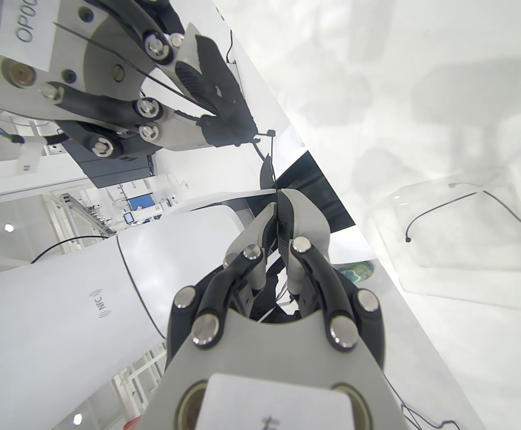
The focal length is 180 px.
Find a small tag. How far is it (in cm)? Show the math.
Location: (234, 402)
Endpoints: (203, 401), (350, 401)
Apparent size = 350 - 203 = 147 px
Actual size: about 3.7 cm
Depth = focal length * actual size / apparent size = 180 * 3.7 / 147 = 4.5 cm
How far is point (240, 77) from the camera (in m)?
1.295
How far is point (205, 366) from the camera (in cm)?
5.2
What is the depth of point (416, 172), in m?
0.179
